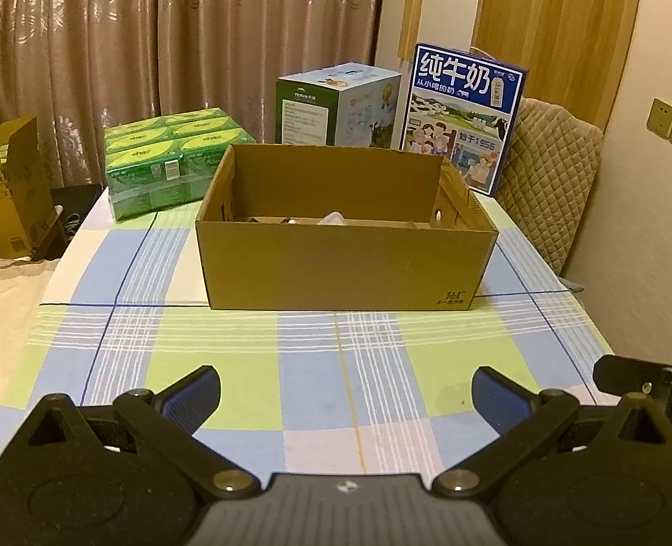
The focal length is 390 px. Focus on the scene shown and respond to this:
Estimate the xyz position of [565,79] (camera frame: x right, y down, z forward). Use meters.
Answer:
(0.572, -0.489, 0.757)

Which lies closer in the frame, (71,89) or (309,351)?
(309,351)

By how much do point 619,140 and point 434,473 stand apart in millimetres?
1025

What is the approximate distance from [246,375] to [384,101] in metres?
0.588

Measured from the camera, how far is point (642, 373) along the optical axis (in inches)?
5.11

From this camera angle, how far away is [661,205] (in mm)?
706

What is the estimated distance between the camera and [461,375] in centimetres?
40.9

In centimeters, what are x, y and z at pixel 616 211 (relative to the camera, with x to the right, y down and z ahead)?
(78.5, -17.5, 86.6)

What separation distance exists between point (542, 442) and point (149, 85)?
169.1cm

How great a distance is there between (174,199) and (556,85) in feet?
2.965

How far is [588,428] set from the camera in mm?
75

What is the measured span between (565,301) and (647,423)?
535mm

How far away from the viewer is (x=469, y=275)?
449 mm

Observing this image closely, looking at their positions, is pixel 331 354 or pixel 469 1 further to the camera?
pixel 469 1

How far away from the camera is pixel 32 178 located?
0.946 meters

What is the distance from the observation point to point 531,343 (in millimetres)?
452

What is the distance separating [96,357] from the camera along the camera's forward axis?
14.90 inches

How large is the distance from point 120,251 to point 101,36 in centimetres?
126.8

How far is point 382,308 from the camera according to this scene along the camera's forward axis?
47.6 centimetres

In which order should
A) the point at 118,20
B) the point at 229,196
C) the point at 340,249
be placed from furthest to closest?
the point at 118,20 > the point at 229,196 > the point at 340,249

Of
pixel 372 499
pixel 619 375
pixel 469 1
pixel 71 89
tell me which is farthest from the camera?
pixel 71 89

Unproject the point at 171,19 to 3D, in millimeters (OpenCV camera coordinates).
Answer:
(-618, -938, 1113)

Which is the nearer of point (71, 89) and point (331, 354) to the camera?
point (331, 354)
